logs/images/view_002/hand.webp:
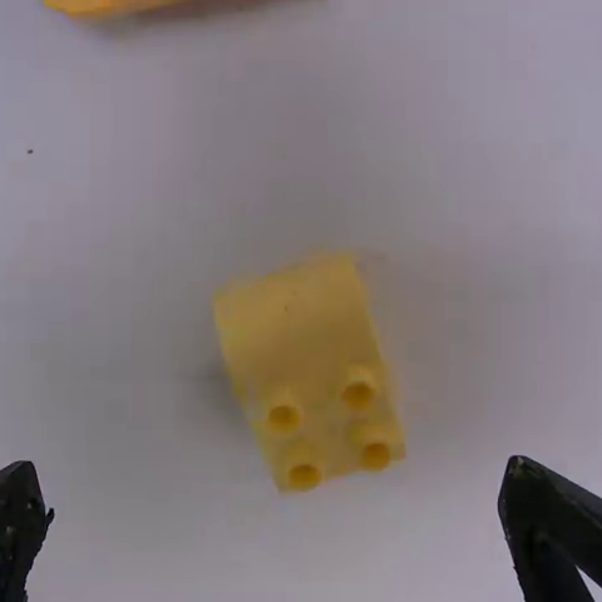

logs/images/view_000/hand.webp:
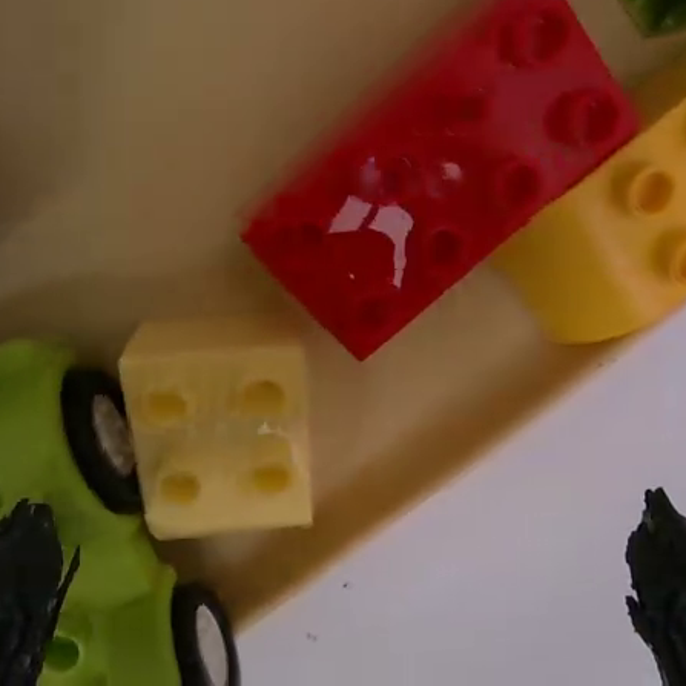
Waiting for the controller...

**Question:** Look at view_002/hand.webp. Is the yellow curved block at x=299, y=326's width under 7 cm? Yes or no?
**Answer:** Yes.

